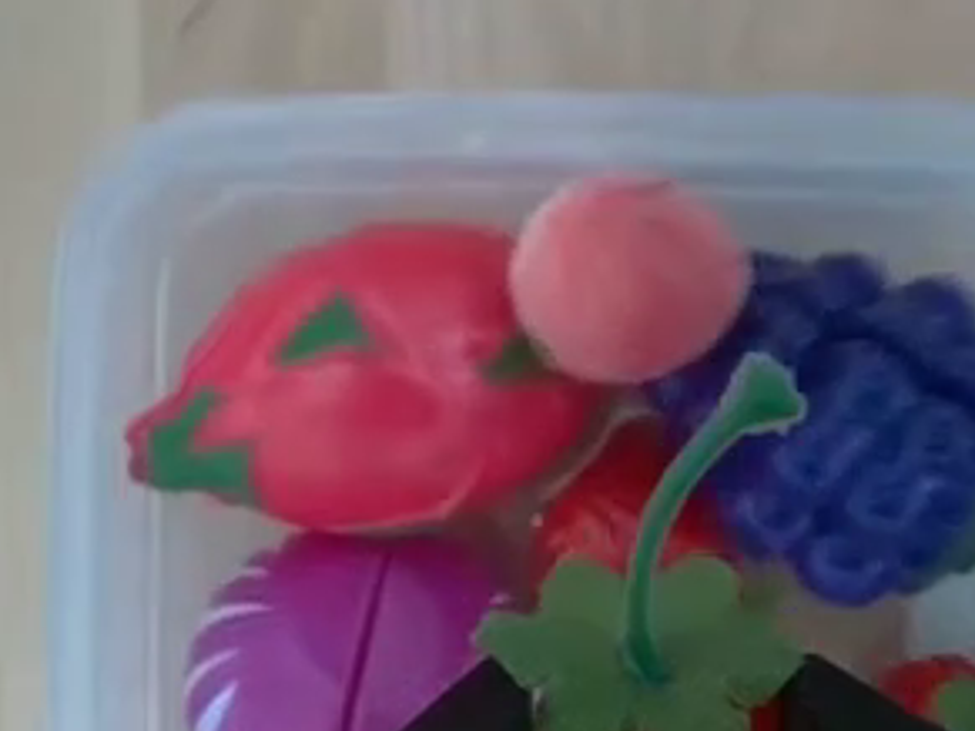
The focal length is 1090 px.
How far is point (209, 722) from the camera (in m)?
0.159
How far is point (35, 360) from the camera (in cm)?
21.0
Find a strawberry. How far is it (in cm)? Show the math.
Pixel: (658, 665)
Opposite edges: (491, 614), (769, 618)
Span in pixels = sqrt((769 - 491)^2 + (618 - 614)^2) = 278 px
Actual span ≈ 2.7 cm
Distance = focal length * actual span / span in pixels = 1090 * 2.7 / 278 = 10.6 cm
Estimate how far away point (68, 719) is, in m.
0.212
